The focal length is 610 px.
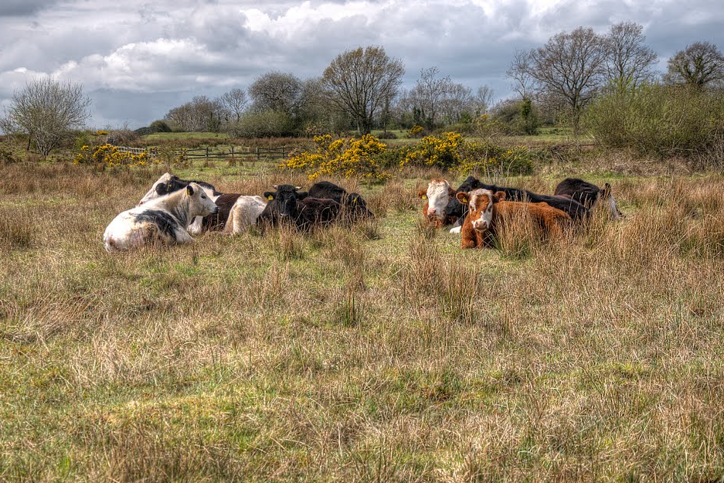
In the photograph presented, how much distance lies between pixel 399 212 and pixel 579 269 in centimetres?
684

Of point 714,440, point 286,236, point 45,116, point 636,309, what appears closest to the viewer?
point 714,440

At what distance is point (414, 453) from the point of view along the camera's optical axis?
3.28 m

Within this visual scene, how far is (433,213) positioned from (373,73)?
1744 inches

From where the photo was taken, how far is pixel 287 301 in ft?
19.8

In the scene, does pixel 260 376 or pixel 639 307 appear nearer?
pixel 260 376

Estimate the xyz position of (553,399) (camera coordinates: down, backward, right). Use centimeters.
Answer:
(99, -383, 120)

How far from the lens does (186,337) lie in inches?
197

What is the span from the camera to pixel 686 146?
70.4 ft

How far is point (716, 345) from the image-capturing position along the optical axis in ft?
15.7

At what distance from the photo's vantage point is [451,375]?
14.0 feet

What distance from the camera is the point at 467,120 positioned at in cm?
4133

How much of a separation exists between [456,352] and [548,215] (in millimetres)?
4712

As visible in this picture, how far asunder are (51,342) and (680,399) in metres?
4.63

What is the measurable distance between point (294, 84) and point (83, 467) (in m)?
63.9

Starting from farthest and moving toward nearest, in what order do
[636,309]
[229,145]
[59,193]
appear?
[229,145] → [59,193] → [636,309]

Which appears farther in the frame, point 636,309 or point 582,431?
point 636,309

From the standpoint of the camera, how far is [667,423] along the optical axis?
3421 millimetres

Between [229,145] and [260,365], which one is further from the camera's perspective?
[229,145]

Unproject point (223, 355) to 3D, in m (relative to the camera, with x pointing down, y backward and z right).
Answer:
(0.87, -4.64, -1.06)

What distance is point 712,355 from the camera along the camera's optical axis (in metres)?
4.57

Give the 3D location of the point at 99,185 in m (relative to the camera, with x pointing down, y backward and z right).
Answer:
(-1.69, -18.29, -7.96)

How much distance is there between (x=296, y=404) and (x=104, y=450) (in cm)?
115
